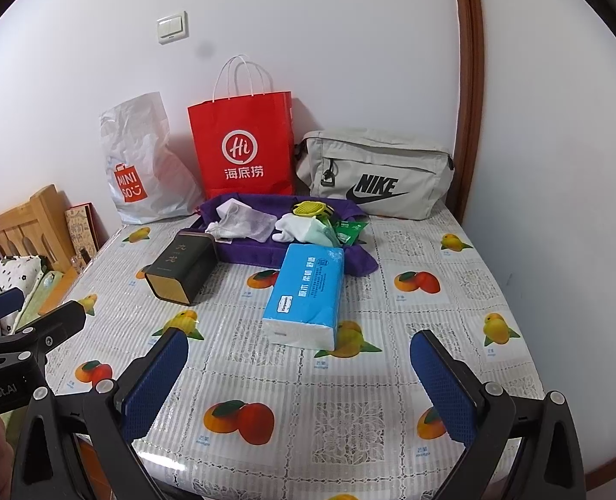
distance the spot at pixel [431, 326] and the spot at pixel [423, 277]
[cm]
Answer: 10.3 centimeters
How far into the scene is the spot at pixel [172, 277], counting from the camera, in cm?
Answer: 36.2 centimeters
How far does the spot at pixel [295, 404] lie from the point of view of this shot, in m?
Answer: 0.270 meters
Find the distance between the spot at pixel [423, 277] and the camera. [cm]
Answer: 43.3 centimeters
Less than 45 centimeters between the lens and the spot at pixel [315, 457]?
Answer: yep
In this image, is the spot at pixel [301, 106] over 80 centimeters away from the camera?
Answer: nope
